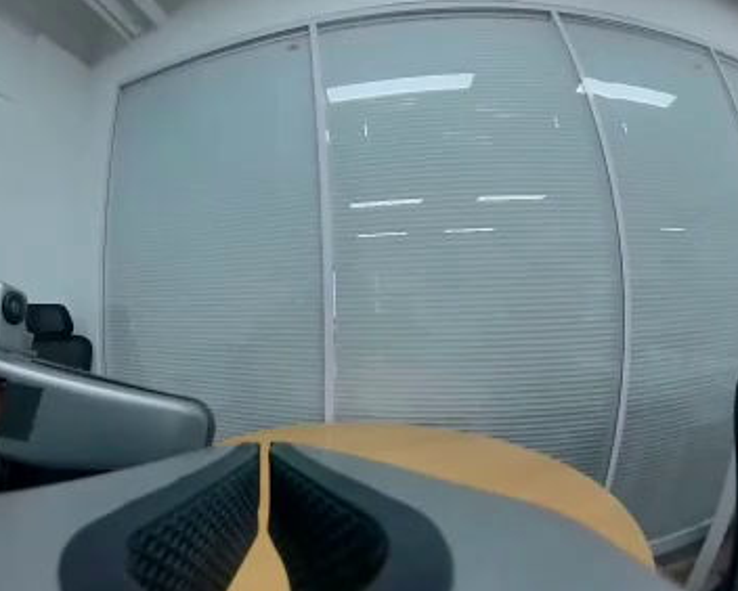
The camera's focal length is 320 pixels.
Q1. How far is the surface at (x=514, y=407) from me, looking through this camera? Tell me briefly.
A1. The surface at (x=514, y=407) sits 111.2 centimetres from the camera.

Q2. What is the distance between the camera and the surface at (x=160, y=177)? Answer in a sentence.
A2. In this image, the depth of the surface at (x=160, y=177) is roughly 113.1 centimetres.

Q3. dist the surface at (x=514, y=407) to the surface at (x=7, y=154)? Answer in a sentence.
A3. Between the surface at (x=514, y=407) and the surface at (x=7, y=154), the distance is 232.9 centimetres.

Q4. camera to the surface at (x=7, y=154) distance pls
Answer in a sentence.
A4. The z-distance from the camera to the surface at (x=7, y=154) is 71.4 centimetres.

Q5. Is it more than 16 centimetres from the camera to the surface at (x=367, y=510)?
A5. No.

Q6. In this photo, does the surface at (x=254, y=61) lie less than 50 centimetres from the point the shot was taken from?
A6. No.

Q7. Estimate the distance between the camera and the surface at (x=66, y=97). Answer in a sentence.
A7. The distance from the camera to the surface at (x=66, y=97) is 98.3 centimetres.

